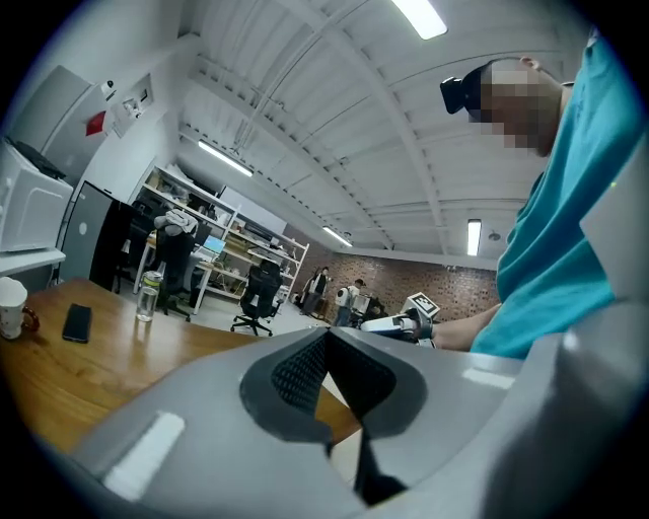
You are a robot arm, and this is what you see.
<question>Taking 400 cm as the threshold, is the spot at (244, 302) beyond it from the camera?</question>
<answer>no</answer>
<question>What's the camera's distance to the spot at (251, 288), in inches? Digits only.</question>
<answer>74.1</answer>
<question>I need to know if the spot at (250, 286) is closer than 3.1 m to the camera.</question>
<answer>yes</answer>
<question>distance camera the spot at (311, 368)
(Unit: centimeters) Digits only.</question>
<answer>8.3</answer>
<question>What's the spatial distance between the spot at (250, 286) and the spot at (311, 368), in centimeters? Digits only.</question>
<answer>208.7</answer>
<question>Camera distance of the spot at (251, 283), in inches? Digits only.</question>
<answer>74.1</answer>
